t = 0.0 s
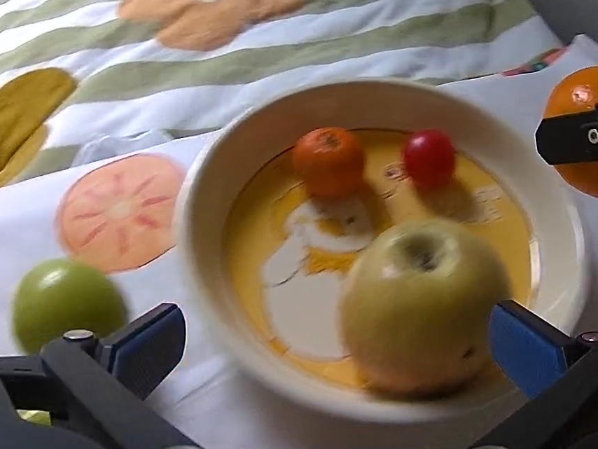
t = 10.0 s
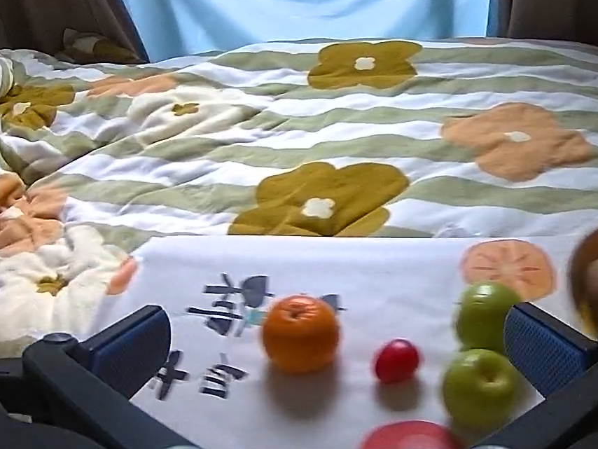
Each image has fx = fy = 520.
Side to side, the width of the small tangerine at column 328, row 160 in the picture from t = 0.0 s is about 3.7 centimetres.
